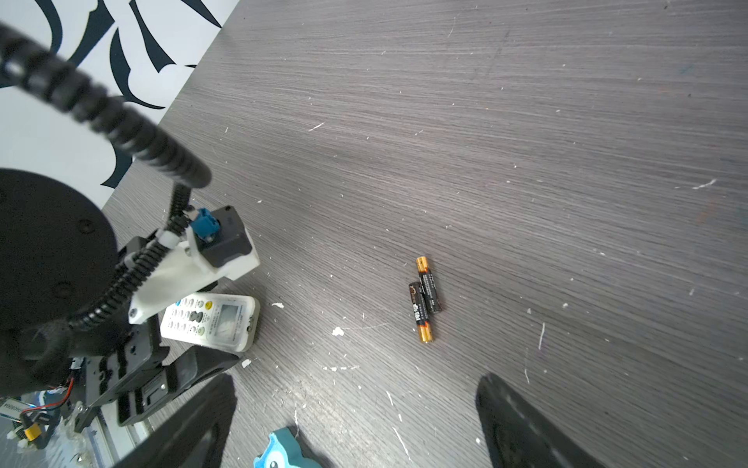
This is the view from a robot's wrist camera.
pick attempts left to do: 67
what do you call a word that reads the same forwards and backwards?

a palindrome

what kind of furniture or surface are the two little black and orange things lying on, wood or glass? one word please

wood

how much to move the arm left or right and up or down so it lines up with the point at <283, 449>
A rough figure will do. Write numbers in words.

left five centimetres / down fourteen centimetres

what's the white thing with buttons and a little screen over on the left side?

a remote control

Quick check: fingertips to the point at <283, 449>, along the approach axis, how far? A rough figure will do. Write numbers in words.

five centimetres

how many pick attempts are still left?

there are 67 pick attempts left.

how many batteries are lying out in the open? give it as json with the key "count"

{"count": 2}

